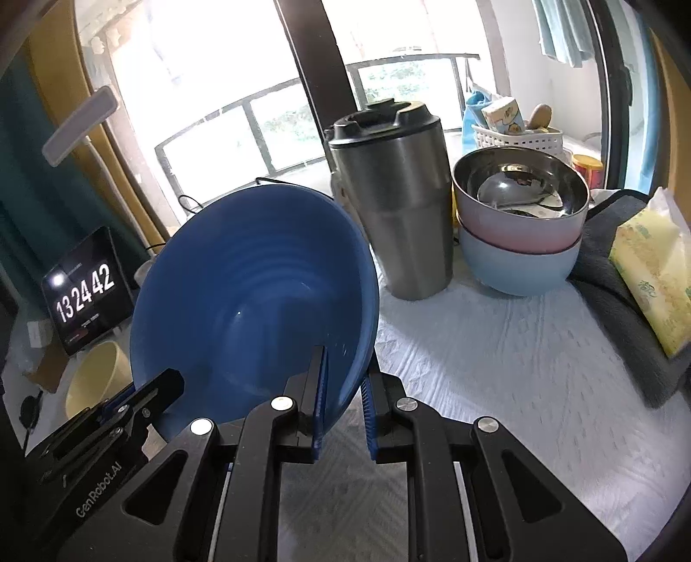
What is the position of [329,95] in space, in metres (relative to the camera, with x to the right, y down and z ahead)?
(-0.019, -0.291, 0.340)

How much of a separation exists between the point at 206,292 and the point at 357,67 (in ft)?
6.073

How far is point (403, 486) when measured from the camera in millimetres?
126

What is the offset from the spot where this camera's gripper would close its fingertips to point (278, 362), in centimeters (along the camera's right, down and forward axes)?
(-4.7, 2.0, 5.2)

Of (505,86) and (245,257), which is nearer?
(245,257)

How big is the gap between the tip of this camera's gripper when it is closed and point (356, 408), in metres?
0.074

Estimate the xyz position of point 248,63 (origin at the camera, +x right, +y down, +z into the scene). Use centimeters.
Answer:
(-61.5, -144.0, 122.6)

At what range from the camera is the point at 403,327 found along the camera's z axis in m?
0.223

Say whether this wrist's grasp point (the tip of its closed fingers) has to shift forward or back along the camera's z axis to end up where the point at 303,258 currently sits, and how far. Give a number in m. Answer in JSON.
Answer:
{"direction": "forward", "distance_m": 0.054}

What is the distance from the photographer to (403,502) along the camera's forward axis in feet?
0.386

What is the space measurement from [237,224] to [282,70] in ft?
5.873

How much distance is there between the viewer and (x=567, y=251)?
0.139 meters

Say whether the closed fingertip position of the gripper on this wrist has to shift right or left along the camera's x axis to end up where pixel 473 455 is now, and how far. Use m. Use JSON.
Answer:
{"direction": "right", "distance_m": 0.037}

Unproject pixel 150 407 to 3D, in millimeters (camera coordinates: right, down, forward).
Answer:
(-101, 66, 103)

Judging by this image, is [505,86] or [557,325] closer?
[557,325]

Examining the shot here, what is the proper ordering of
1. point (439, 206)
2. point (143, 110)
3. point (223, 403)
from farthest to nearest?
point (143, 110) > point (439, 206) > point (223, 403)

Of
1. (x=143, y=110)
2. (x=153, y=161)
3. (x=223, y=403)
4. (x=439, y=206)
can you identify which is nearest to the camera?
(x=223, y=403)

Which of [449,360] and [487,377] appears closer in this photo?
[487,377]

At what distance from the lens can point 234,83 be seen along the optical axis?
1.300 m

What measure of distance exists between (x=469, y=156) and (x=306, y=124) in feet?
5.690

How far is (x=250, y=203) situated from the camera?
0.541ft

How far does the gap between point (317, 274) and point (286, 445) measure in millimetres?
129

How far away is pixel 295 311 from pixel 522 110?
7.428 ft

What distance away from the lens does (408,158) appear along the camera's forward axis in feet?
0.511

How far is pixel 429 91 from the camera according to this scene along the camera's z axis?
1491 millimetres

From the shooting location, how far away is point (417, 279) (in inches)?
8.89

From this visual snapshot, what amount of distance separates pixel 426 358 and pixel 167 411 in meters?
0.185
